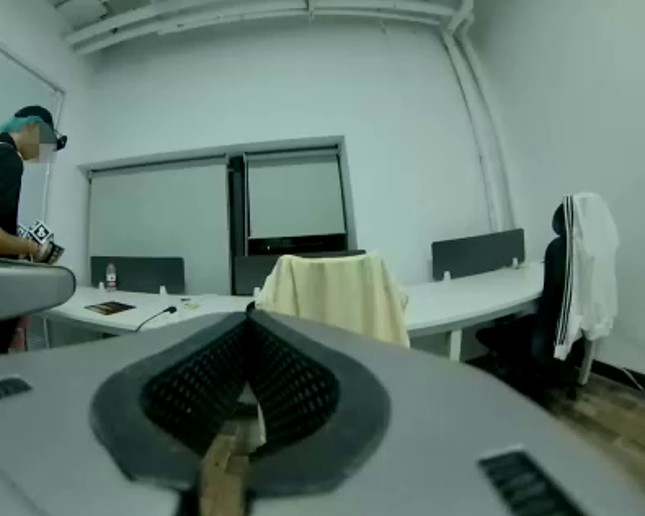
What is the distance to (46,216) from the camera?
1.066m

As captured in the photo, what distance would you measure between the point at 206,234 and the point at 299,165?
842mm

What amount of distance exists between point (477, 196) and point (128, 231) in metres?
2.632

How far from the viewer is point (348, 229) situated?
1768 mm

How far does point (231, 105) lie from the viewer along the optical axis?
143.1 centimetres

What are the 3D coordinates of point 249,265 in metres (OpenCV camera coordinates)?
(-0.436, 0.054, 1.466)

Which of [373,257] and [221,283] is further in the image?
[221,283]

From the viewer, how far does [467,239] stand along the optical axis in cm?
158.8

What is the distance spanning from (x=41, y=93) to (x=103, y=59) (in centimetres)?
81.1

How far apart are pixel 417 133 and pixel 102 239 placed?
2.570 m

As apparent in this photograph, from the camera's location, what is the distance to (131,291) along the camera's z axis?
1403mm

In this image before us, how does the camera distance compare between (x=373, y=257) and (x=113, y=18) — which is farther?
(x=113, y=18)

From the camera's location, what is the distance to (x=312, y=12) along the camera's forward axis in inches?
49.65

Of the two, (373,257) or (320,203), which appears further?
(320,203)

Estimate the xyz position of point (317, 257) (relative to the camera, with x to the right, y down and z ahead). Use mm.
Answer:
(-28, -4, 1502)

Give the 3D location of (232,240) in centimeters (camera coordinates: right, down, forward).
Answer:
(-63.6, -10.7, 169.9)

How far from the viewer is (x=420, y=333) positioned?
40.42 inches

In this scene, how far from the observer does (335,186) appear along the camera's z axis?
175.6 cm

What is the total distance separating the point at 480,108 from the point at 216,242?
89.48 inches

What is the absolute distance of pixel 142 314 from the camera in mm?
1028

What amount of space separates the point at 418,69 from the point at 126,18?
2323 millimetres
